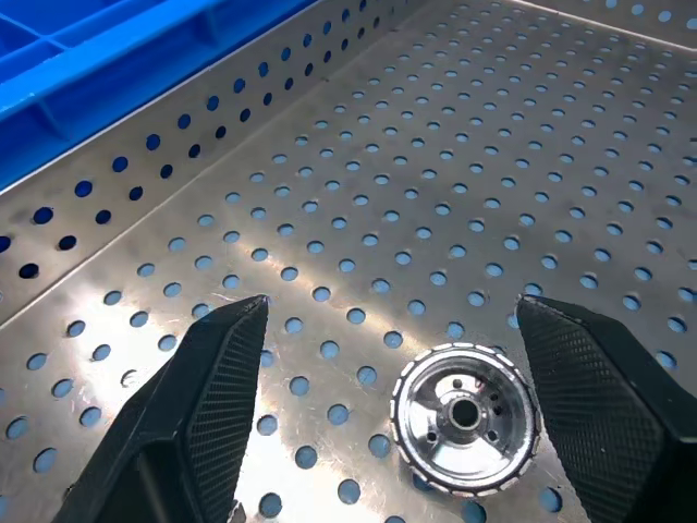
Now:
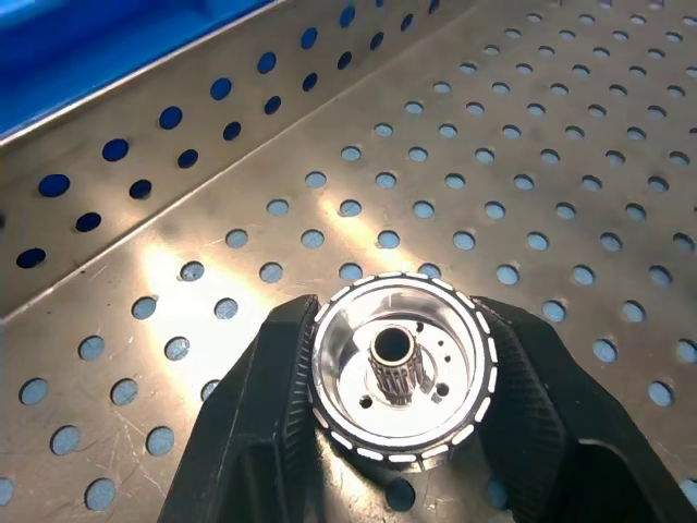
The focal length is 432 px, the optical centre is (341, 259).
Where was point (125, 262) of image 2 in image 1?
[24, 327]
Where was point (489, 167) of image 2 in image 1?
[318, 216]
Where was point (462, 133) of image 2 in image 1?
[298, 193]
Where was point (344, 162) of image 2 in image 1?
[203, 227]
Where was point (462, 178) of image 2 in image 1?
[296, 228]
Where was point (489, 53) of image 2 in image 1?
[325, 127]
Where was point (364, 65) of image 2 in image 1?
[220, 150]
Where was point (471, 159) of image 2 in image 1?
[304, 212]
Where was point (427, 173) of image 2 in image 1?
[268, 228]
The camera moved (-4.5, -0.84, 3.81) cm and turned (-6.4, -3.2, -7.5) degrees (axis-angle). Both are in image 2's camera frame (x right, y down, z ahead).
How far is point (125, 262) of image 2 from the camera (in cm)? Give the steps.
Match in image 1: (24, 327)
Lens distortion: small
Without the rotation = (24, 327) rotated by (6.4, 3.2, 7.5) degrees = (59, 238)
Disparity in x = 59 - 125 = -66 px
Pixels from centre = 59 - 341 = -282 px
Depth = (focal length · move right - pixels from centre · move ahead) / disparity = (432 · (-4.5) - (-282) · 3.81) / (-66) = (-1944 - (-1074.42)) / (-66) = -869.58 / (-66) = 13.2 cm
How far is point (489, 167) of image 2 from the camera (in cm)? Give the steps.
Match in image 1: (318, 216)
Lens distortion: small
Without the rotation = (318, 216) rotated by (6.4, 3.2, 7.5) degrees = (351, 166)
Disparity in x = 351 - 489 = -138 px
Pixels from centre = 351 - 341 = 10 px
Depth = (focal length · move right - pixels from centre · move ahead) / disparity = (432 · (-4.5) - 10 · 3.81) / (-138) = (-1944 - 38.1) / (-138) = -1982.1 / (-138) = 14.4 cm
